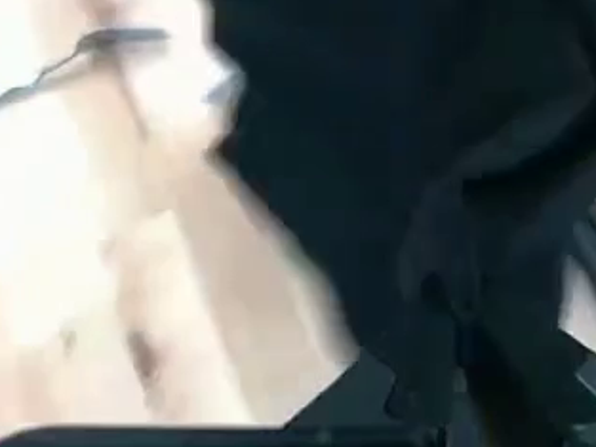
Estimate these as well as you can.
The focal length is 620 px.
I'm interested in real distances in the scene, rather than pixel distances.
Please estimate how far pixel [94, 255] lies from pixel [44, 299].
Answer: Approx. 34 mm.
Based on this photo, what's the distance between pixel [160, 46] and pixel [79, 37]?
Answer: Approx. 56 mm.
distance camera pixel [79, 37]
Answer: Approx. 409 mm.
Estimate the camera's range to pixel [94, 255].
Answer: Approx. 362 mm.
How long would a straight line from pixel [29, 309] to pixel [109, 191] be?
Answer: Approx. 75 mm.
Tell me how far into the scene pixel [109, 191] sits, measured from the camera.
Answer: Approx. 372 mm.
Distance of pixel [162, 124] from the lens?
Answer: Approx. 377 mm.
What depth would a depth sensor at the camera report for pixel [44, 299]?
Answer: Approx. 361 mm.
